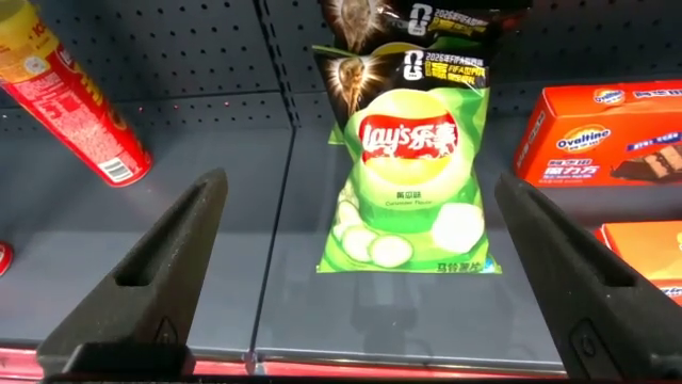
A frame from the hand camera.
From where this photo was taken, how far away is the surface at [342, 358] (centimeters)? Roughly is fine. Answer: 30 centimeters
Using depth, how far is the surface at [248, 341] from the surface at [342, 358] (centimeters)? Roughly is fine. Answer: 9 centimeters
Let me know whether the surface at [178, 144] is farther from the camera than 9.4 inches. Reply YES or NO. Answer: YES
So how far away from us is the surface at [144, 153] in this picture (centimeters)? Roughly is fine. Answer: 45 centimeters
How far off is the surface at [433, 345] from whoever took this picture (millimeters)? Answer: 300 millimeters
